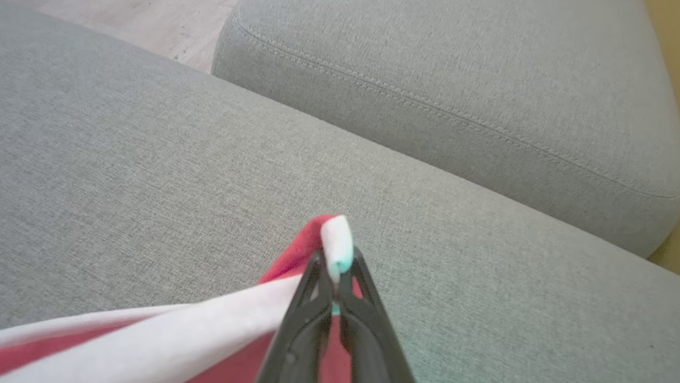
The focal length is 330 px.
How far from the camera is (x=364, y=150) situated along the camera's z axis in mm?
231

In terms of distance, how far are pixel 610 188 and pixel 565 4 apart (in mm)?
267

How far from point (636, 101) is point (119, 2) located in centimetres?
120.4

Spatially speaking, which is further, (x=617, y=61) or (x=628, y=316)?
(x=617, y=61)

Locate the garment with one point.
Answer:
(121, 365)

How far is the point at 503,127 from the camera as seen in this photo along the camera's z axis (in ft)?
1.13

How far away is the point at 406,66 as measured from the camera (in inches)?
14.12

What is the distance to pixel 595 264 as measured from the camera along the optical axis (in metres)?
0.21

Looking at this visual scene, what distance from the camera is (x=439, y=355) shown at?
14.9 centimetres

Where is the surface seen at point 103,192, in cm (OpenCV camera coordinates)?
(-12.5, 0.1, 17.3)

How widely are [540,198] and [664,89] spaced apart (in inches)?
9.56

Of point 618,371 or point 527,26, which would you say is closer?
point 618,371

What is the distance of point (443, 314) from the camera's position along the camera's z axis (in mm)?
162

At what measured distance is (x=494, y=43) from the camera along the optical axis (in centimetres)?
37.8

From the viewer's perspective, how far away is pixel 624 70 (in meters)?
0.41

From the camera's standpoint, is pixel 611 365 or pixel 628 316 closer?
pixel 611 365

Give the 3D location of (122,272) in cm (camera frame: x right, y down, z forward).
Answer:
(-10.0, 3.7, 14.7)

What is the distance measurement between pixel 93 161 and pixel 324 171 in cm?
13.1
